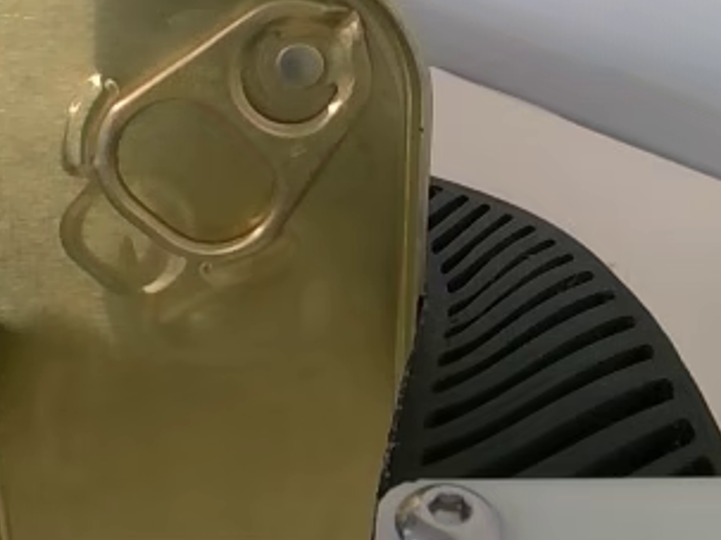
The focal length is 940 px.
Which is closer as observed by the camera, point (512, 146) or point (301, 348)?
point (301, 348)

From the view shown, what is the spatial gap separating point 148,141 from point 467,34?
0.37m

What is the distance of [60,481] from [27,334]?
0.02m

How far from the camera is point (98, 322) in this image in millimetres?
96

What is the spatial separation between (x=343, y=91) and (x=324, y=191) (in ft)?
0.03

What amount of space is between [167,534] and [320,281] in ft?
0.11

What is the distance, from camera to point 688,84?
0.38 metres

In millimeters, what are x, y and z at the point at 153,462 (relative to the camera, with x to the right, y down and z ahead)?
(-23, 21, 103)

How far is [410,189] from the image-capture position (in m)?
0.09

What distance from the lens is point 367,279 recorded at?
9.7 centimetres

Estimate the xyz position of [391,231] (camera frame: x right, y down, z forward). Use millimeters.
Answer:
(3, -4, 96)

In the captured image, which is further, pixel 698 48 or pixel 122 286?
pixel 698 48

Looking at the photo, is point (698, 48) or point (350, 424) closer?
point (350, 424)

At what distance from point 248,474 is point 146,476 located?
0.01m

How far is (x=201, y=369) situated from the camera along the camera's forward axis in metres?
0.10

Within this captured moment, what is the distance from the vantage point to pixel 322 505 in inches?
4.19

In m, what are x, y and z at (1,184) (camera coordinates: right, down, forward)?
(-0.035, -0.008, 0.089)

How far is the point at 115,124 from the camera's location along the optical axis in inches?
3.47

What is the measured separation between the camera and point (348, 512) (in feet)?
0.35

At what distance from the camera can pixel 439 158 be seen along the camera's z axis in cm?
37.5
